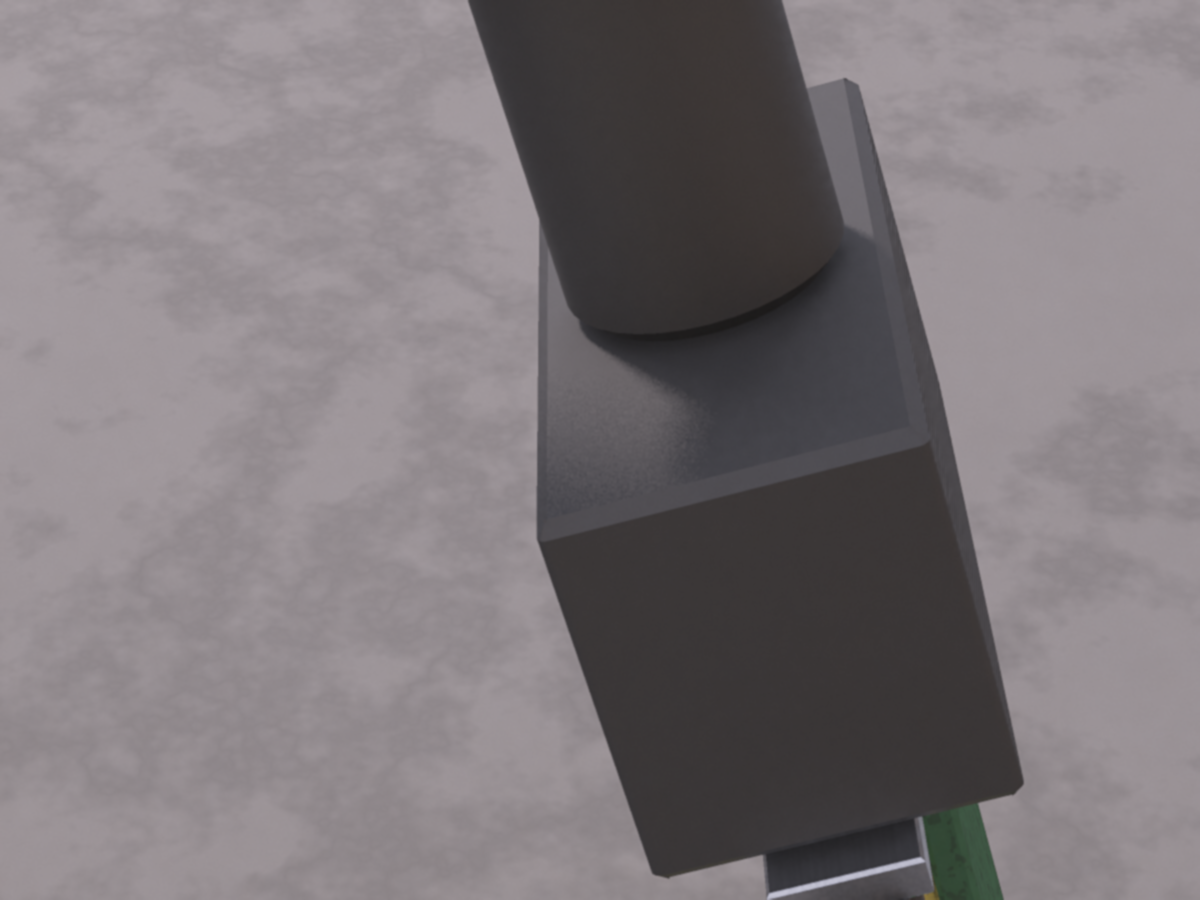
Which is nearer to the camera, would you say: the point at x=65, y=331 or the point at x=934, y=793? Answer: The point at x=934, y=793.
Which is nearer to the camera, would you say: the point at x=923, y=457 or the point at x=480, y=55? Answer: The point at x=923, y=457.
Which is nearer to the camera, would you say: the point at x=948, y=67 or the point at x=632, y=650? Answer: The point at x=632, y=650.
